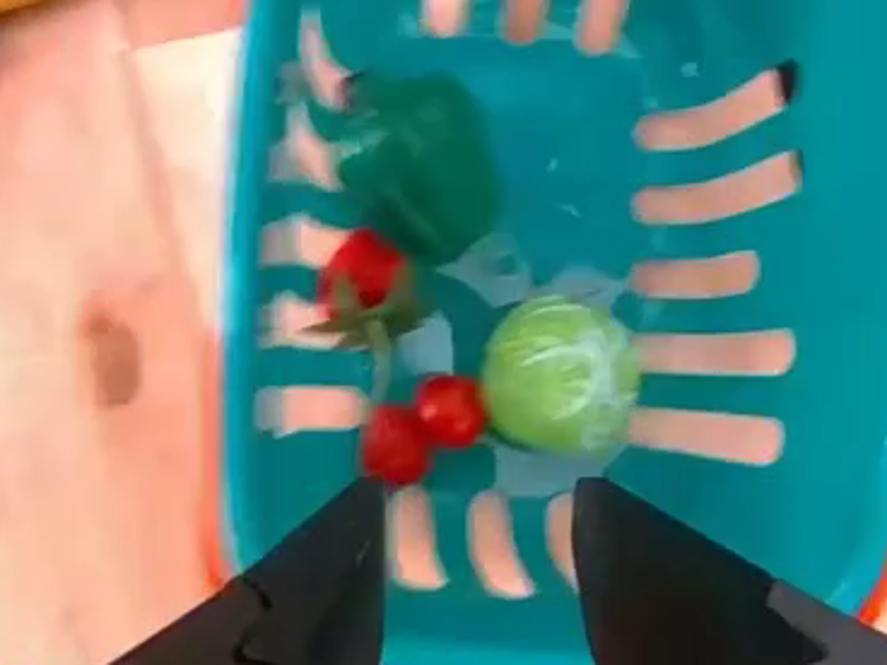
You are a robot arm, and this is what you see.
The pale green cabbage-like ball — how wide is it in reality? Roughly 48 millimeters
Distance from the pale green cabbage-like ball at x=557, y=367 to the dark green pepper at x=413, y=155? Roughly 77 millimeters
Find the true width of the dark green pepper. Roughly 47 millimeters
